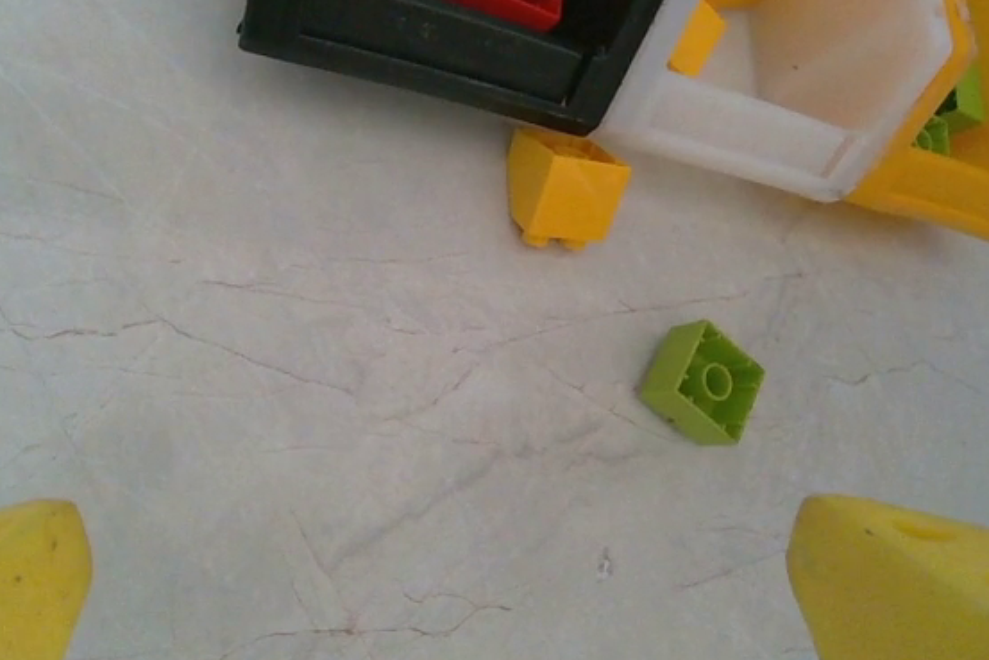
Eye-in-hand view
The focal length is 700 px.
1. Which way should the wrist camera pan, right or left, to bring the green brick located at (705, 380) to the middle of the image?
right
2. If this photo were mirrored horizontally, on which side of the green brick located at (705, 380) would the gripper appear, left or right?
right
